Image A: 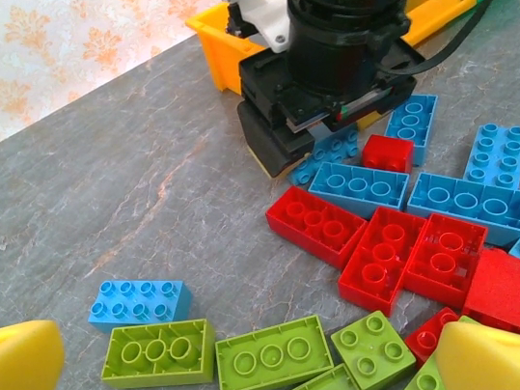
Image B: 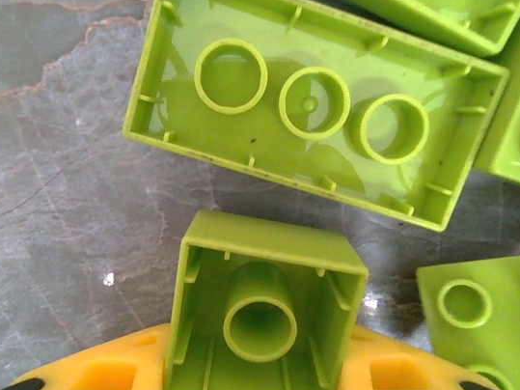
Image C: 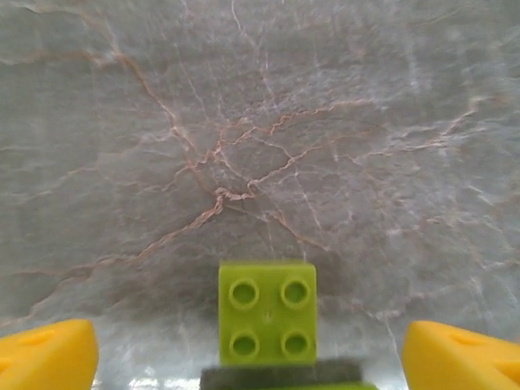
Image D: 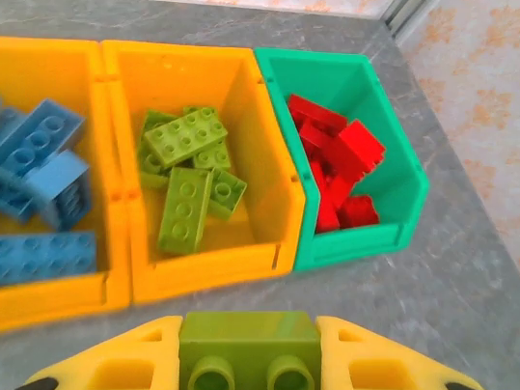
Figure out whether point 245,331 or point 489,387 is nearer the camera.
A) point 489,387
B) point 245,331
B
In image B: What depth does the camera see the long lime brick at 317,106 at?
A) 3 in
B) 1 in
A
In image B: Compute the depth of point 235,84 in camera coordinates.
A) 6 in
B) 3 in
B
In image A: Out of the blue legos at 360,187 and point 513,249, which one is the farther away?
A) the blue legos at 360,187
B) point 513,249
A
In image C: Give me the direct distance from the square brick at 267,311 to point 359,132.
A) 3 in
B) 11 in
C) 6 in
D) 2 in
A
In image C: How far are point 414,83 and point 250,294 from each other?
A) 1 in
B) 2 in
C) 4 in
C
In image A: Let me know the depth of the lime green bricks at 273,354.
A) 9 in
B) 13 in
A
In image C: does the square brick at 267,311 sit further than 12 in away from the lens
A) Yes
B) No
B
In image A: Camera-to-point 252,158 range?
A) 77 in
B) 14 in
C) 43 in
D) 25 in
B
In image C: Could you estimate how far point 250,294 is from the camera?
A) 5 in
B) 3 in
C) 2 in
A
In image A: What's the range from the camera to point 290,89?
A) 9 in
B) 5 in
A
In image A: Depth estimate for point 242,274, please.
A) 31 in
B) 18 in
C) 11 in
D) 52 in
C
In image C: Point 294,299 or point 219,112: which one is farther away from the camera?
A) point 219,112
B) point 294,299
A
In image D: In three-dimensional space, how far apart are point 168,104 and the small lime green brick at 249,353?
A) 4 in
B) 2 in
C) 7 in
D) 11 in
D
